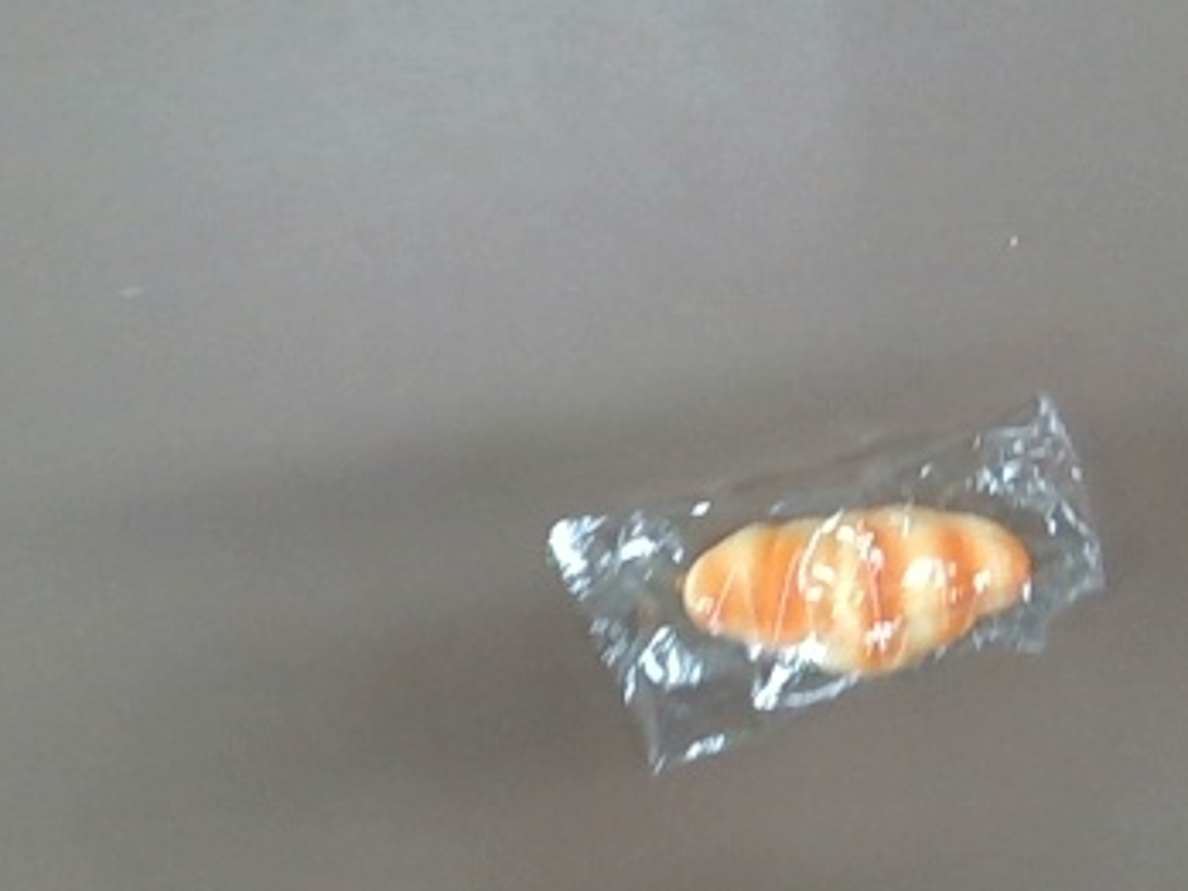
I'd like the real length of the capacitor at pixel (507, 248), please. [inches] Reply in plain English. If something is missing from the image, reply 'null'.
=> null
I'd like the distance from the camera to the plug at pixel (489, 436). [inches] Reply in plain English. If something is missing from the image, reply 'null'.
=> null
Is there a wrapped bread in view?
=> Yep.
